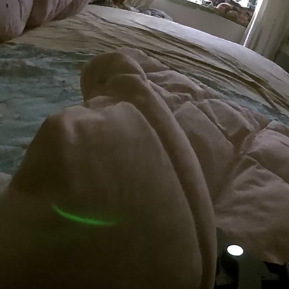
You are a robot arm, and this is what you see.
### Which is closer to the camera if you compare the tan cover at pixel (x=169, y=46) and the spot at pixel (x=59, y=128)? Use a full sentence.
In this photo, of the tan cover at pixel (x=169, y=46) and the spot at pixel (x=59, y=128), the one closer to the camera is the spot at pixel (x=59, y=128).

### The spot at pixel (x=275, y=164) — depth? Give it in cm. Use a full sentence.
The distance from the camera to the spot at pixel (x=275, y=164) is 16.7 cm.

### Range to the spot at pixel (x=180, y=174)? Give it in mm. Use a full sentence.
From the lens, the spot at pixel (x=180, y=174) is about 76 mm away.

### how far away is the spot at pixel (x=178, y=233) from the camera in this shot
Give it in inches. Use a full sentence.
The estimated depth of the spot at pixel (x=178, y=233) from the camera is 2.5 in.

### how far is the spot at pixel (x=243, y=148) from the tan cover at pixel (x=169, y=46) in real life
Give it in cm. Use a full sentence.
The distance from the tan cover at pixel (x=169, y=46) to the spot at pixel (x=243, y=148) is 69.5 cm.

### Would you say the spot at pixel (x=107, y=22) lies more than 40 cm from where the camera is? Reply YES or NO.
YES

